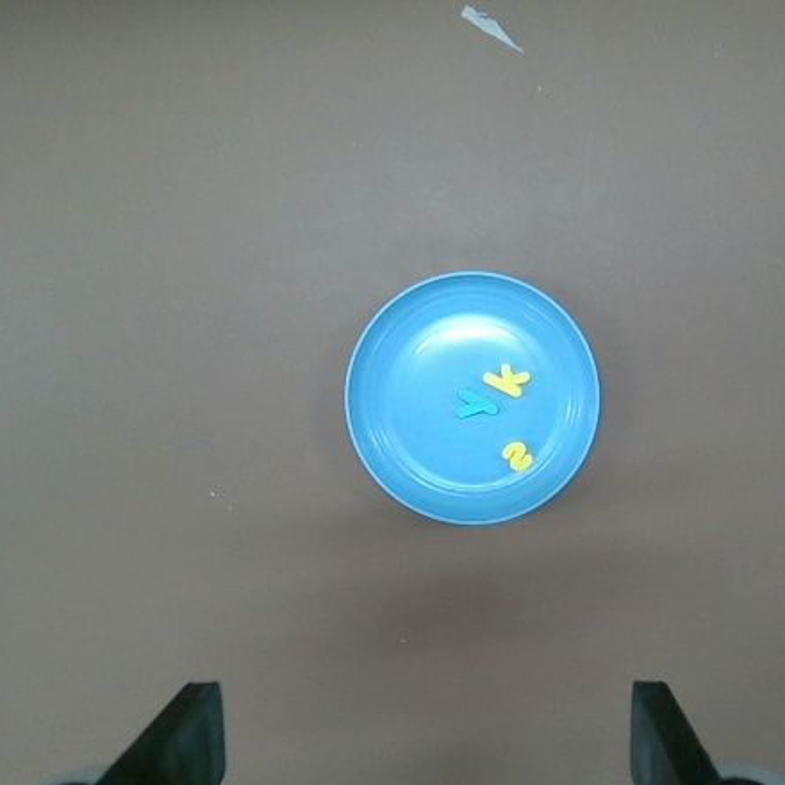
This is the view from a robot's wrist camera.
Prompt: Tell me which way, left or right, the TCP should go for the blue plate located at (473, 375). Answer in a sentence.
Response: With the gripper as reference, the blue plate located at (473, 375) sits to the right.

Prompt: Along the tool's pointing axis, how far past the tip is the blue plate located at (473, 375), in centimeters? Answer in a sentence.
Response: The along-axis distance from the fingertips to the blue plate located at (473, 375) works out to 40 cm.

Prompt: In the tool frame, what's the up-or-down component of the offset to the blue plate located at (473, 375) from the tool axis, in centimeters? Answer in a sentence.
Response: The end-effector-frame vertical offset from the gripper line to the blue plate located at (473, 375) comes out to 8 cm up.

